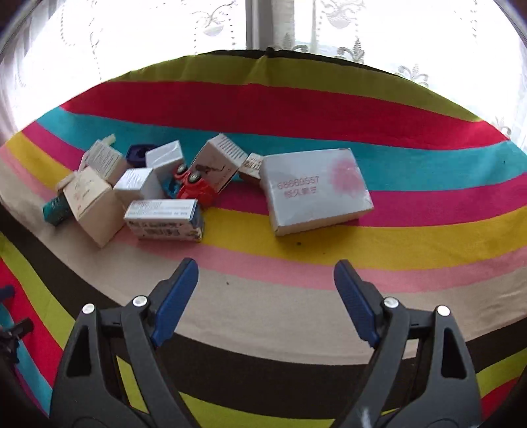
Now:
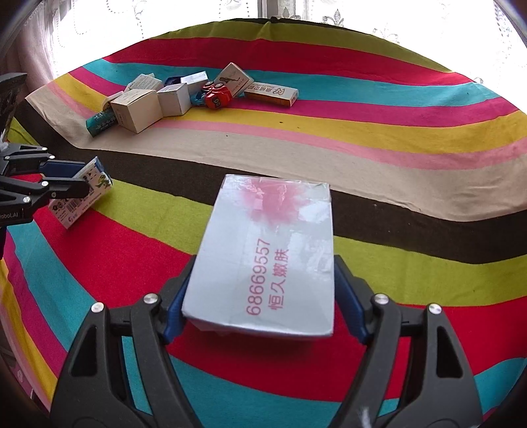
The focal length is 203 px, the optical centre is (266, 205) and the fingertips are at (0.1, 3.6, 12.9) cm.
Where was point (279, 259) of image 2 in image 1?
out of view
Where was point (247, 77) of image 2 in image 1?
[235, 163]
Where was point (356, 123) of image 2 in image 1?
[392, 230]
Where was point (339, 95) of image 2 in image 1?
[367, 180]
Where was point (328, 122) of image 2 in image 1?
[359, 234]
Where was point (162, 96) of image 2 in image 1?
[122, 195]
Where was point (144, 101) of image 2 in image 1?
[99, 208]
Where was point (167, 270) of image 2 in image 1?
out of view
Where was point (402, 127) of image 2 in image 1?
[441, 229]
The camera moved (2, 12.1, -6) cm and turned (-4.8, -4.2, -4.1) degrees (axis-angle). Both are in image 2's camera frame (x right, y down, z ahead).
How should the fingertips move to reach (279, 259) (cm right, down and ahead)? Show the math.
In image 1: out of view, so can't triangulate
Estimated depth: about 8.5 cm
Right of the camera = (x - centre x) * depth / focal length = (279 - 266) * 8.5 / 203 = 0.5 cm
Down from the camera = (y - centre y) * depth / focal length = (259 - 205) * 8.5 / 203 = 2.3 cm
Offset = (right, down, depth) - fingertips = (0.5, 2.3, 8.5) - (0.1, 3.6, 12.9) = (0.4, -1.3, -4.4) cm
Would closing now pinch that exact spot? no
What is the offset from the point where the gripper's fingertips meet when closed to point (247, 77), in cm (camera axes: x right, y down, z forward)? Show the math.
In image 1: (235, 163)
Lens distortion: too large to triangulate
Estimated depth: about 24.0 cm
Right of the camera: about -2.6 cm
Down from the camera: about -17.7 cm
Offset = (right, down, depth) - fingertips = (-2.6, -17.7, 24.0) - (0.1, 3.6, 12.9) = (-2.7, -21.3, 11.1) cm
Would closing now pinch that exact spot? no
